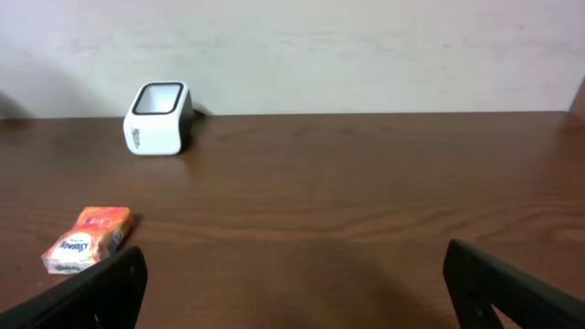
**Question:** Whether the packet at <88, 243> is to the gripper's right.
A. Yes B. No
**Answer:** B

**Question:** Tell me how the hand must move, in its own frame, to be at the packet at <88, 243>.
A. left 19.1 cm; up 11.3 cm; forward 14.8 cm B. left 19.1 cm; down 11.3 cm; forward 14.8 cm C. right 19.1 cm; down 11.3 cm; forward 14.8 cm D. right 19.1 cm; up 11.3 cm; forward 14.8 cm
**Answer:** B

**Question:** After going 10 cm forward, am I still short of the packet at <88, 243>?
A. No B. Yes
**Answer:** B

